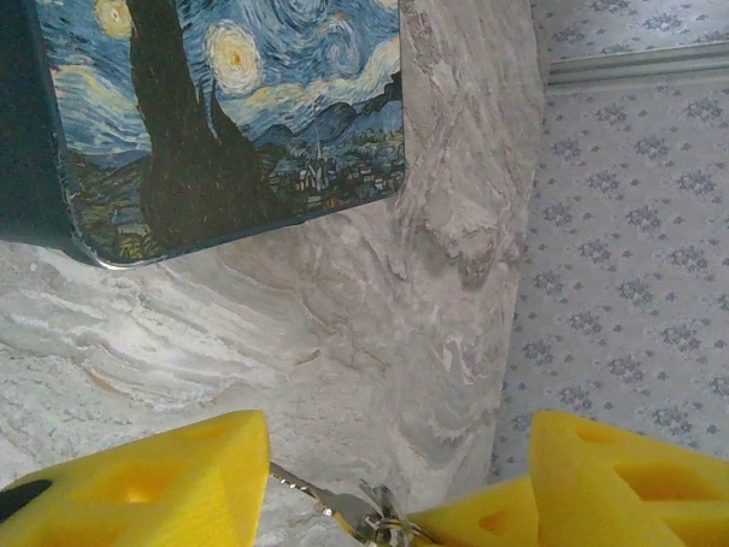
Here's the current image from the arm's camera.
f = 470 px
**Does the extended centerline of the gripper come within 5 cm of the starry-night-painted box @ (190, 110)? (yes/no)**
no

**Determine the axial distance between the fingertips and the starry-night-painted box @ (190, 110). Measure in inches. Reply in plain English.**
The axial distance from the jaws to the starry-night-painted box @ (190, 110) is 3.3 in.

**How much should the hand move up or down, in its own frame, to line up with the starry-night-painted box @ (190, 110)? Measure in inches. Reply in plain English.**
The up/down move of the end effector in its own frame that lines it up with the starry-night-painted box @ (190, 110) is 1.9 in up.

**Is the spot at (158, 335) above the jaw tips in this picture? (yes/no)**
Yes.

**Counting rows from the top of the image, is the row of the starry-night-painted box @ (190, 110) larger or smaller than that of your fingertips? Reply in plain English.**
The row number is smaller for the starry-night-painted box @ (190, 110).

